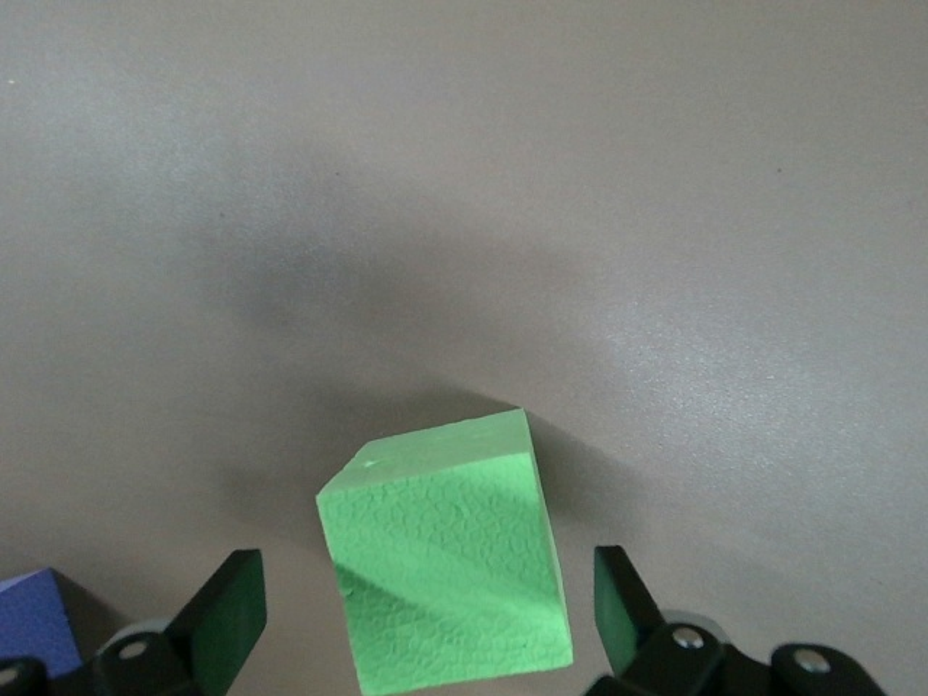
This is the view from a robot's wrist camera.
**In a mirrored, selfie-style preview of this shot, which way from the green block at (437,525) is the blue block at (34,619): left or right?
[A] right [B] left**
A

**If a person has spotted the blue block at (34,619), is looking rightward in the picture the right advice for finding the green block at (437,525)?
[A] yes [B] no**
A

